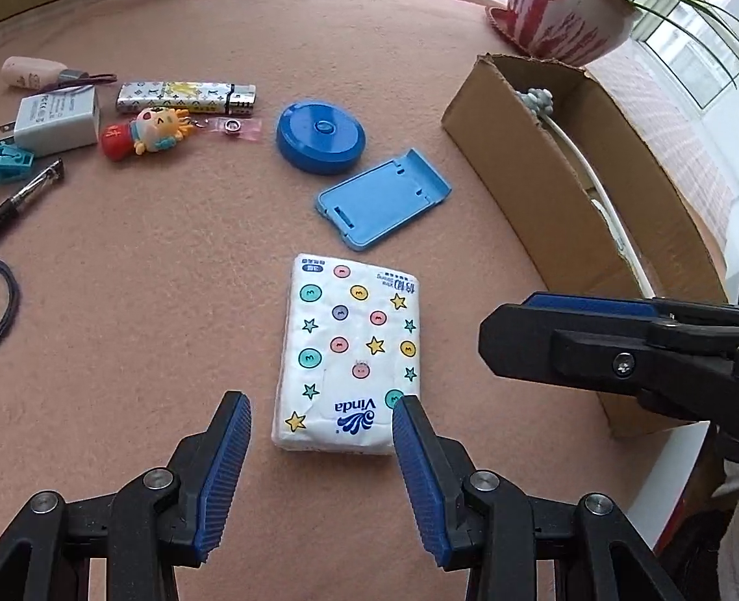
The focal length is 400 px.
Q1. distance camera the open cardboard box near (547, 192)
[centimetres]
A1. 20.8 centimetres

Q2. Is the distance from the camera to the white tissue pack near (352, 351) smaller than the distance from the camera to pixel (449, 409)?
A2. yes

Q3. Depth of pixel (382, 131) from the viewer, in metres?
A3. 0.237 metres

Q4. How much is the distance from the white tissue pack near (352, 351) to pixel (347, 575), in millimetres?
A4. 94 millimetres

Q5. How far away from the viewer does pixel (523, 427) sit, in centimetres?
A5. 19.2 centimetres

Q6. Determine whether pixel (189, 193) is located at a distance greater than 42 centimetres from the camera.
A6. no

